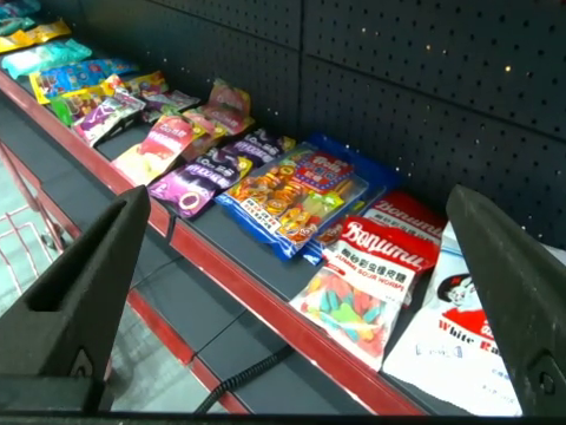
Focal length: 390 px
Question: Estimate how far from the lens pixel (271, 74) is. Answer in a sentence.
Answer: Seen from the camera, pixel (271, 74) lies at a depth of 71.9 centimeters.

Question: Pick the nearer of pixel (462, 118) and pixel (383, 117). Answer in a sentence.
Answer: Looking at pixel (462, 118) and pixel (383, 117), what sits nearer the lens is pixel (462, 118).

Question: Report the depth value at pixel (374, 25). Answer in a sentence.
Answer: Pixel (374, 25) sits 53.7 centimeters from the camera.

Question: Find the real distance, not the image one, between pixel (374, 25) and pixel (81, 136). Answer in a sentence.
Answer: Taking depth into account, pixel (374, 25) and pixel (81, 136) are 57.4 centimeters apart.

Question: Less than 40 centimeters between the lens and pixel (81, 136)? (Y/N)
Answer: N

Question: depth from camera for pixel (195, 222)
Answer in a sentence.
Answer: Along the camera's viewing axis, pixel (195, 222) is 58.8 centimeters out.

Question: What's the depth to pixel (551, 214)? Answer in a sentence.
Answer: The camera depth at pixel (551, 214) is 51.9 centimeters.

